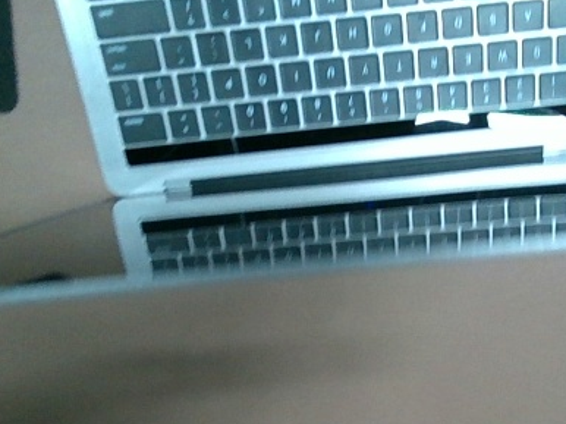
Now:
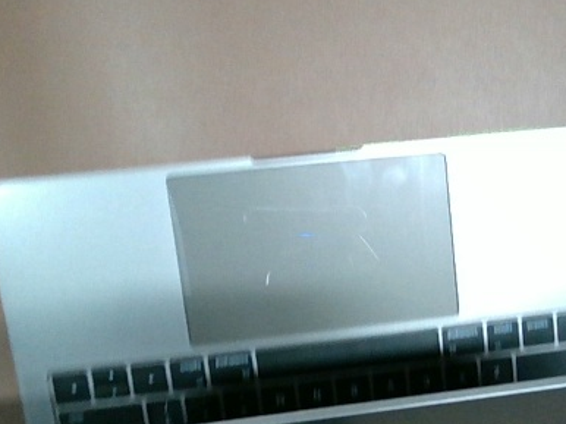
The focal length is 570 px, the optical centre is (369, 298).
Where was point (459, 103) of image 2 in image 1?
out of view
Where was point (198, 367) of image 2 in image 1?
out of view
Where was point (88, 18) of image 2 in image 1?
out of view
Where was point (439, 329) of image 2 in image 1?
out of view
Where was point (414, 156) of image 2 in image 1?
out of view
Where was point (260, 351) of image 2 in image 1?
out of view
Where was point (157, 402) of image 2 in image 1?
out of view
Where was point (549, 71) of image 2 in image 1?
out of view
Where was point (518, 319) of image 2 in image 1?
out of view
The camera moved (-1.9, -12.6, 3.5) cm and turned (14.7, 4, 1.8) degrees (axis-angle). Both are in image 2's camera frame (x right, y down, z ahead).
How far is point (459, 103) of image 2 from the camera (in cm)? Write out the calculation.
Match in image 1: out of view, so can't triangulate
Estimated depth ≈ 28.3 cm
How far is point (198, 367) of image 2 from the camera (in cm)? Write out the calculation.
Match in image 1: out of view, so can't triangulate
Estimated depth ≈ 28.1 cm
